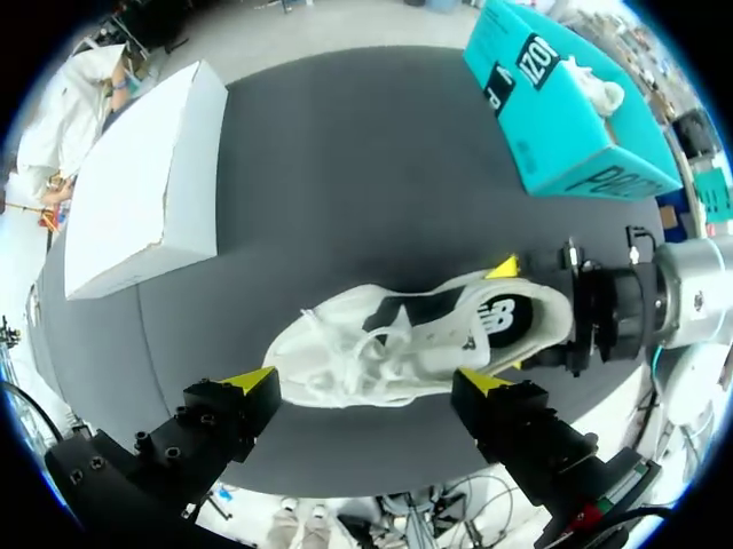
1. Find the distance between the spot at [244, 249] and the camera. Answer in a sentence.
Looking through the camera, the spot at [244, 249] is about 259 mm away.
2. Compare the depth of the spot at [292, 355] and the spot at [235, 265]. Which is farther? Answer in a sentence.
Ranking the spot at [292, 355] and the spot at [235, 265] by depth, the farther comes out as the spot at [235, 265].
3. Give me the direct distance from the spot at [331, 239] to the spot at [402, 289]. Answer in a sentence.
Measured in 3D, the distance from the spot at [331, 239] to the spot at [402, 289] is 94 mm.
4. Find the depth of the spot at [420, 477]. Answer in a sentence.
The camera depth at the spot at [420, 477] is 259 mm.
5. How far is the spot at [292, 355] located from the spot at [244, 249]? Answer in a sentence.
In the real scene, the spot at [292, 355] and the spot at [244, 249] are separated by 142 mm, point to point.
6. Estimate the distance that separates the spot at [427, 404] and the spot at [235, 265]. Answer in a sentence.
The Euclidean distance from the spot at [427, 404] to the spot at [235, 265] measures 285 mm.
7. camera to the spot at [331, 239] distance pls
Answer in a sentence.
The camera sees the spot at [331, 239] at a depth of 259 mm.
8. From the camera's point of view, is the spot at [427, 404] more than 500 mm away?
no
